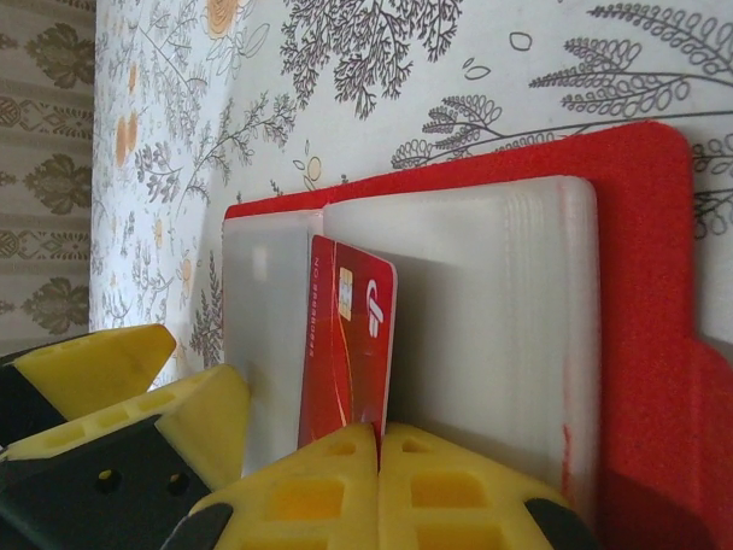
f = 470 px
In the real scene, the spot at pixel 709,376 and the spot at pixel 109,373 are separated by 23.1 cm, point to point.
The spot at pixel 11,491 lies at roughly 10.3 cm from the camera.
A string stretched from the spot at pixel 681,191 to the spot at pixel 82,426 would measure 14.5 cm.
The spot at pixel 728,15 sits 6.0 cm from the camera.
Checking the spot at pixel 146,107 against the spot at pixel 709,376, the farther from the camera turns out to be the spot at pixel 146,107.
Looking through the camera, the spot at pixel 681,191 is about 6.1 cm away.
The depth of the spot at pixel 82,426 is 12.7 cm.
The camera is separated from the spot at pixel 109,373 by 22.0 cm.
